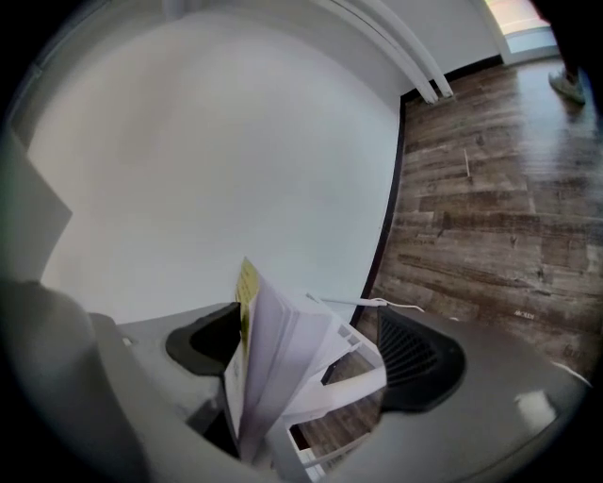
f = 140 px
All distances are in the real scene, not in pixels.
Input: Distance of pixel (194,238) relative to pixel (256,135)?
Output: ~42.6 centimetres.
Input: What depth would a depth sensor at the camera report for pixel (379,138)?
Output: ~67.4 centimetres.
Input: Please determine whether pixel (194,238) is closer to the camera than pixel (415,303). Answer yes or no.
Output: Yes.
